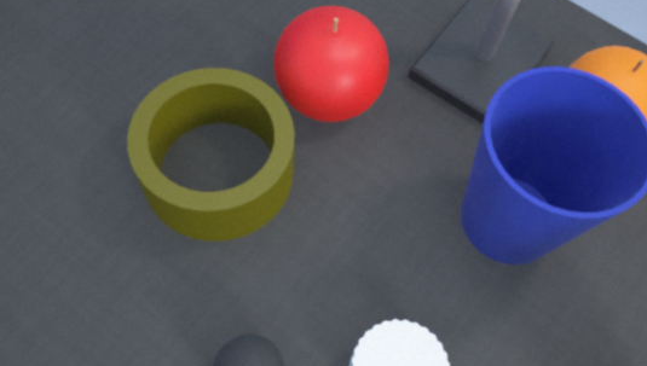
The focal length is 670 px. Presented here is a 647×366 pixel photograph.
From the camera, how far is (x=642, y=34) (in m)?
1.695

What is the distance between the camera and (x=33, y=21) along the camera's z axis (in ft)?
1.616

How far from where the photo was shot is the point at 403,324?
378mm

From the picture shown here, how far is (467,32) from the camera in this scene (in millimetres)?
492

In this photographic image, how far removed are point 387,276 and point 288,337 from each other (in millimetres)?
73

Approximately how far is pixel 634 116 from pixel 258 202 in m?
0.214

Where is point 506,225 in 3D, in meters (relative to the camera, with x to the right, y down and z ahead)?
(0.102, 0.024, 0.371)

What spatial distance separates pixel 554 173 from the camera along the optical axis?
1.404 feet

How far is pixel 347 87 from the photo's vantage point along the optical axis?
41.6 centimetres

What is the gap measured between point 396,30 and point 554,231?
222mm

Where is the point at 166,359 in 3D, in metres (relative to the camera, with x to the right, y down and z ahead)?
(-0.092, 0.103, 0.390)

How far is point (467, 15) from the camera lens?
0.499 meters

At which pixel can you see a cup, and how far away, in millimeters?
(555, 161), 421 millimeters

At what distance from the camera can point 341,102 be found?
42.2 cm
